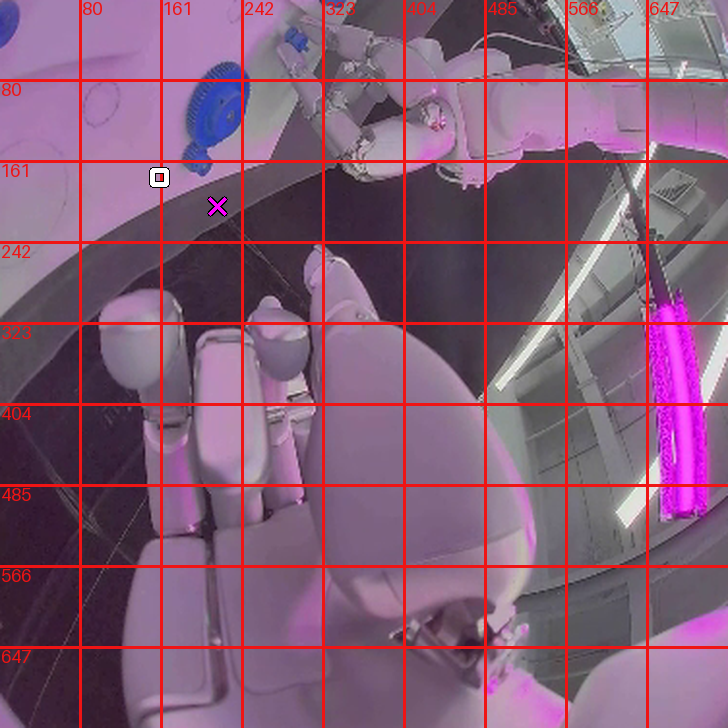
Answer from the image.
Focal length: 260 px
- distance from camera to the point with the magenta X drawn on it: 27.4 centimeters
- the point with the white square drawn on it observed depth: 14.9 centimeters
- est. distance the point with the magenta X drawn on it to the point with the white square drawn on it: 13.2 centimeters
